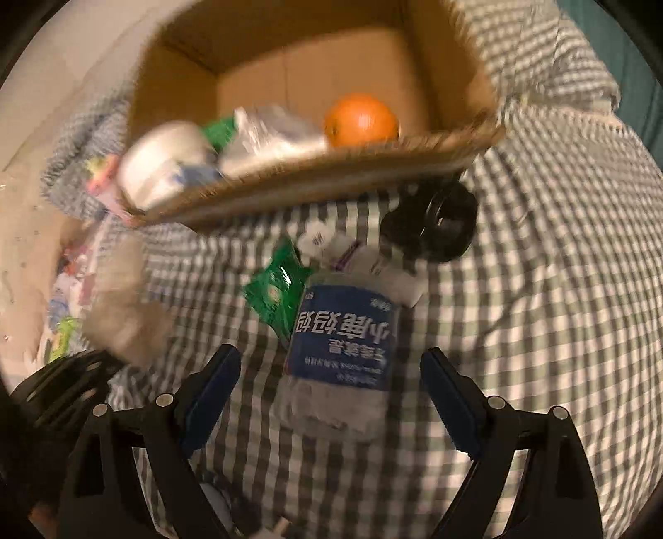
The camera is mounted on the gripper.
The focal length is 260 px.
camera-nearest of the spot at column 157, row 369 and the spot at column 425, row 404: The spot at column 425, row 404
camera range to the spot at column 333, row 74: 22.2 cm
nearer to lens (the spot at column 267, row 230 / the spot at column 517, row 329): The spot at column 517, row 329
